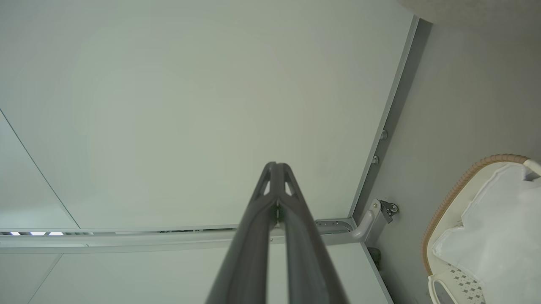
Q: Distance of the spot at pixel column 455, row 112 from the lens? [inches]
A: 19.9 in.
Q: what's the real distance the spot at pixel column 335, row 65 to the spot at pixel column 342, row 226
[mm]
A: 686 mm.
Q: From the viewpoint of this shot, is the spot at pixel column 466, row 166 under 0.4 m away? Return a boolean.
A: False
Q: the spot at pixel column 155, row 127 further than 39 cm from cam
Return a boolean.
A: True
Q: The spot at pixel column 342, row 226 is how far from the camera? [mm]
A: 924 mm.
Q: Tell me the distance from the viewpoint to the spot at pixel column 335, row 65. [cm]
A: 59.1 cm.
